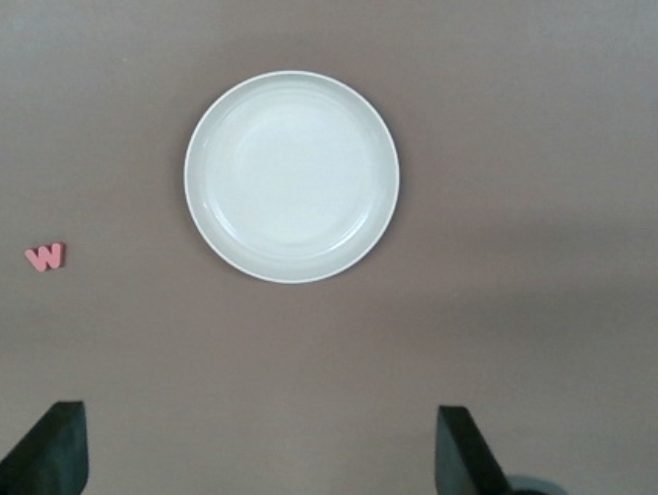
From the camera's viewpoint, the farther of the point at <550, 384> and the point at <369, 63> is the point at <550, 384>.
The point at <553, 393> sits 63.9cm from the camera.
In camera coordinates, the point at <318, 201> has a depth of 57.3cm.
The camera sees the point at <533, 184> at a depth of 58.1cm.
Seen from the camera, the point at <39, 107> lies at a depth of 54.4cm.
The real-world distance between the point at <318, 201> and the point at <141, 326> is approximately 22.1cm.
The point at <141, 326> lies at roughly 60.4cm from the camera.
